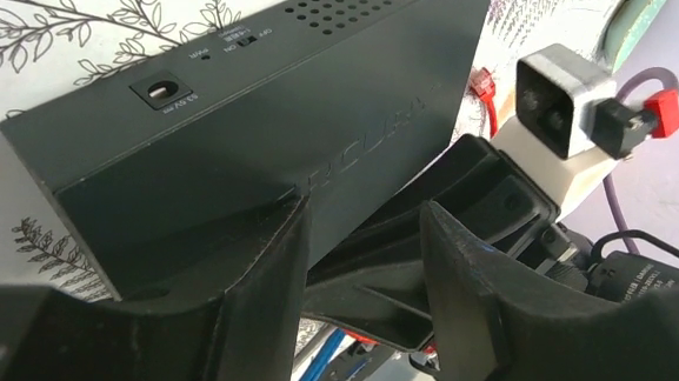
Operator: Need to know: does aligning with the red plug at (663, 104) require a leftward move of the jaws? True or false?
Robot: false
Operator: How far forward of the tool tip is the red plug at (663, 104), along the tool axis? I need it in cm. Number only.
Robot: 6.0
